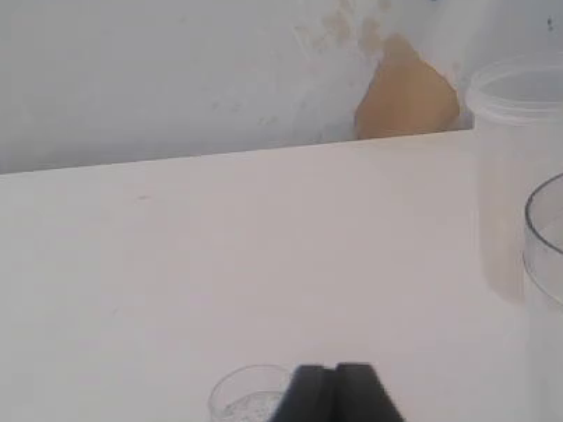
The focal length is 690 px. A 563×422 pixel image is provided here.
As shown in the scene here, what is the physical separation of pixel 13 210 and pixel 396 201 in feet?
1.12

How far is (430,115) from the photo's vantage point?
656 mm

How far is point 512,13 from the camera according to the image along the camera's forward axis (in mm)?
601

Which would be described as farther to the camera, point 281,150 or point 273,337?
point 281,150

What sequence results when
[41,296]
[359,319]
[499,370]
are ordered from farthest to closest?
1. [41,296]
2. [359,319]
3. [499,370]

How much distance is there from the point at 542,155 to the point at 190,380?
0.774ft

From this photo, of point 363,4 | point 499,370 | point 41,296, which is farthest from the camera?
point 363,4

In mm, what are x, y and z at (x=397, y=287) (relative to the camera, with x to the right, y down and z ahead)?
(76, 50, 447)

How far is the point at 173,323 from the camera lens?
0.45m

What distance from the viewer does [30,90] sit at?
0.68 m

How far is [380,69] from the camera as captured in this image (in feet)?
2.09

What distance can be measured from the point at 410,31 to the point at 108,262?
0.33 metres

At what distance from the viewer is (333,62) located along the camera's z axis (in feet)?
2.09

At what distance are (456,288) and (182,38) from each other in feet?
1.16

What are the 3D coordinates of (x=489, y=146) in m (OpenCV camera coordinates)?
(0.122, -0.038, 0.399)

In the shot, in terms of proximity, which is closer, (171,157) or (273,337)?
(273,337)

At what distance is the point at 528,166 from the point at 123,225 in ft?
1.09

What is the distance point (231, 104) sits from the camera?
2.191 ft

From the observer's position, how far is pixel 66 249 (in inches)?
21.88

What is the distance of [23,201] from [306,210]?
0.27m

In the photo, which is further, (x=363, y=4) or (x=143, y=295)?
(x=363, y=4)

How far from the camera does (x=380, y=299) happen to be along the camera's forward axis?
43.7cm

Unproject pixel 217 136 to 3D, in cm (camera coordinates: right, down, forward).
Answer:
(-6.3, -7.4, 68.6)
